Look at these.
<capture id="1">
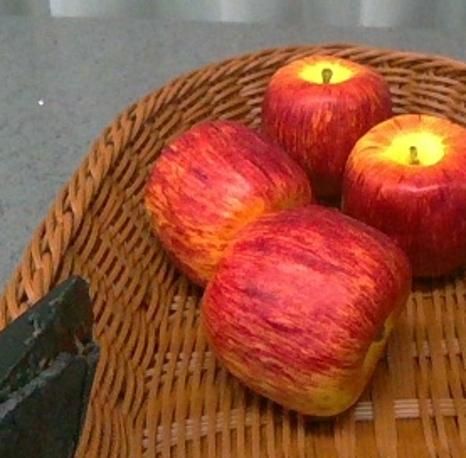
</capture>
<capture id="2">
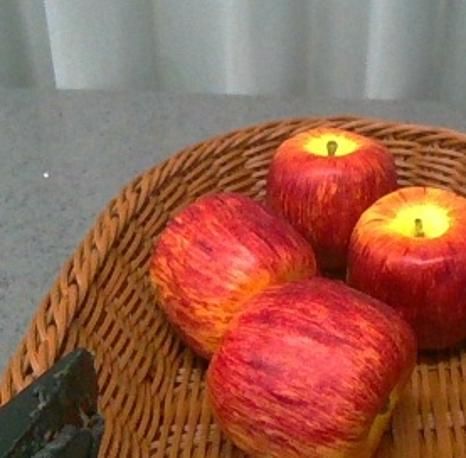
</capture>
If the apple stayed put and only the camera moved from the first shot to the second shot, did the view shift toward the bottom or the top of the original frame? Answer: the top
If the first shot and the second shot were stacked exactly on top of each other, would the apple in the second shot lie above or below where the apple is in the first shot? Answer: below
